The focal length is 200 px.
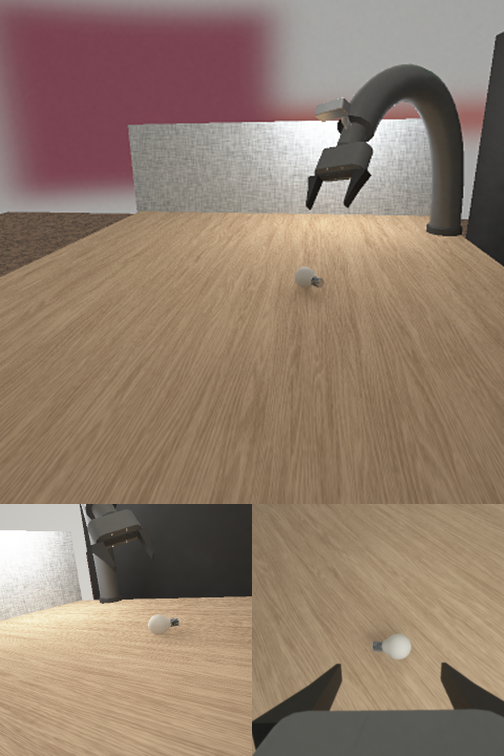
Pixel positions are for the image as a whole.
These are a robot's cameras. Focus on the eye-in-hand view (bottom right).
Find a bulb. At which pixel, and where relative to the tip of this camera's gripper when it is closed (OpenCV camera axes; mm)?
(393,646), offset (12, -11, 120)

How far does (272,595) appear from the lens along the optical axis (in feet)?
1.48

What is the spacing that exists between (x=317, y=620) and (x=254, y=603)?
0.17 meters

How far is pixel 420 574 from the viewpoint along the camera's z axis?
38.3cm

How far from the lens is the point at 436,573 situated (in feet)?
1.23

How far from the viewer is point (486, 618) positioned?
0.31 meters

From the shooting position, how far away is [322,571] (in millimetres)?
451

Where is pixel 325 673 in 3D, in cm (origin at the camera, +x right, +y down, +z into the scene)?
(-3.8, 3.2, 14.8)

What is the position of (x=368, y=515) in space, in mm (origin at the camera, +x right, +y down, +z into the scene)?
(-24, -287, 507)

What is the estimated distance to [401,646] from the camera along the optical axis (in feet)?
0.94

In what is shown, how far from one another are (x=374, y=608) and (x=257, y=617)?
9.90 inches

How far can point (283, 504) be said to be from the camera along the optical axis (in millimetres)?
628

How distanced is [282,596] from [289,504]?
0.36 meters

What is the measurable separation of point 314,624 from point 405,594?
0.18 metres

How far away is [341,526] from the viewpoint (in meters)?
0.51
